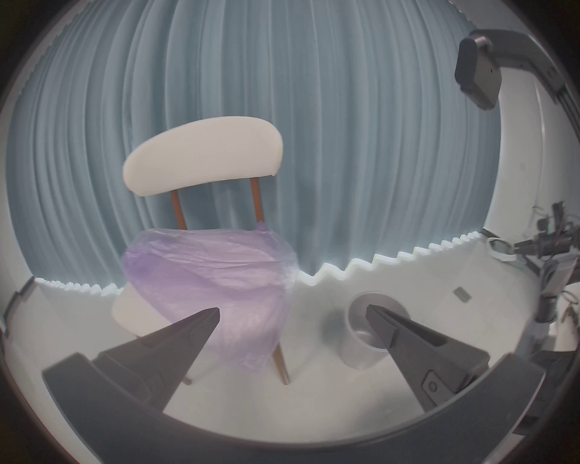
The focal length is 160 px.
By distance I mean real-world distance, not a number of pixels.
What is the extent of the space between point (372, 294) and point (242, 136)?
65.6 centimetres

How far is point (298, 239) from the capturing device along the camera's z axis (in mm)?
846

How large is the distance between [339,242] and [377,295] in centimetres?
40.6

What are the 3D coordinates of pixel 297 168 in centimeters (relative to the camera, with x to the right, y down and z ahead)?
(3.1, -28.3, 66.0)

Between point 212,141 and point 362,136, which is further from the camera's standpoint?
point 362,136

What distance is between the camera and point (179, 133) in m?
0.34

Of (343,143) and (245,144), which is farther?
(343,143)

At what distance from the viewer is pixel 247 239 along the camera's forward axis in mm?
379

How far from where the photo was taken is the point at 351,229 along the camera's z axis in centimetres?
77.4

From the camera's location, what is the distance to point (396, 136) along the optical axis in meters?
0.59

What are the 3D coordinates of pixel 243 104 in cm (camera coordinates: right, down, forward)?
(-18.2, -50.4, 49.0)

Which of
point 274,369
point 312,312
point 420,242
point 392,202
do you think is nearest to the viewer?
point 274,369

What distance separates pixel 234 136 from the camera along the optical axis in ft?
1.21

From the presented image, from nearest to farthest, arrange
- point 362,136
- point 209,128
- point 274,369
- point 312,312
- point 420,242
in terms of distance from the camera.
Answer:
point 209,128 → point 274,369 → point 362,136 → point 312,312 → point 420,242

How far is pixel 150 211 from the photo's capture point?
1.784ft

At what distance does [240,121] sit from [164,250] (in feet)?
1.25

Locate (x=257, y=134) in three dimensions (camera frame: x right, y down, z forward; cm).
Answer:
(-8.6, -25.8, 36.3)

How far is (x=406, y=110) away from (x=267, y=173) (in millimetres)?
834

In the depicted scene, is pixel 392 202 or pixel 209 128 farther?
pixel 392 202

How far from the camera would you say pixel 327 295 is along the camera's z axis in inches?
31.39

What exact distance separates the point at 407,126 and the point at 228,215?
1031mm

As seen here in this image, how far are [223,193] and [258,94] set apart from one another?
1.382ft

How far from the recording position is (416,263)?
0.94 metres
